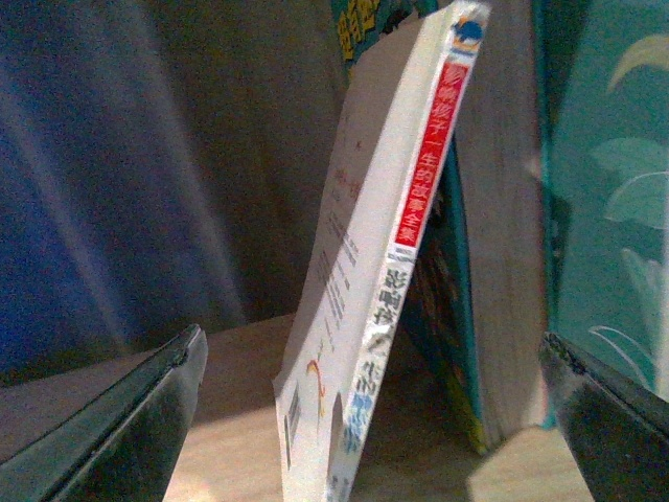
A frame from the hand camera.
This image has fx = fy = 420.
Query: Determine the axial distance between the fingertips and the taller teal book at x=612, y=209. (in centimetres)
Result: 4.9 centimetres
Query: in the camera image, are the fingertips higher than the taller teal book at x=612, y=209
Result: no
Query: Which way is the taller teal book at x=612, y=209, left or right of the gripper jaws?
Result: right
